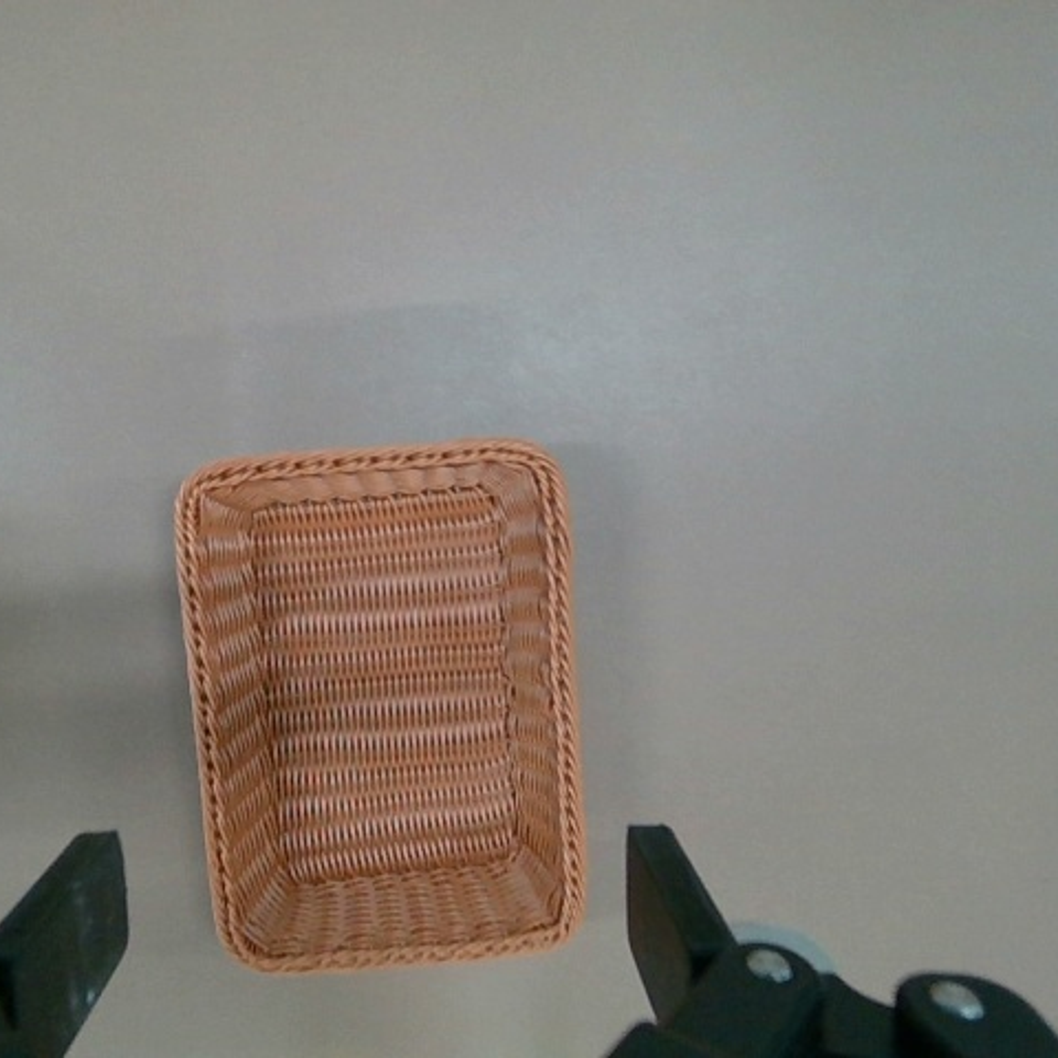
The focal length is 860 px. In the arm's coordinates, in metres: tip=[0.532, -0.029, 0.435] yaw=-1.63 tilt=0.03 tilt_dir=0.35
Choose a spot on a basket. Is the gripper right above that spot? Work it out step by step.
Basket: at (375, 594)
Going straight down, the gripper lands at: (417, 563)
Error right in the image: about -0.029 m
Error up in the image: about -0.021 m
Image right, in the arm's axes = (cos(yaw), sin(yaw)) = (cos(-1.63), sin(-1.63)) = (-0.059, -0.998)
Image up, in the arm's axes = (-sin(yaw), cos(yaw)) = (0.998, -0.059)
Move = error right * image right + error up * image up = -0.029 * (-0.059, -0.998) + (-0.021) * (0.998, -0.059) = (-0.019, 0.030) m
New position = tip + move = (0.532, -0.029) + (-0.019, 0.030) = (0.513, 0.001) m
Distance to move = sqrt((-0.019)^2 + 0.030^2) = 0.036 m
Lined up (within 0.02 m)? 0.036 >= 0.02, so no
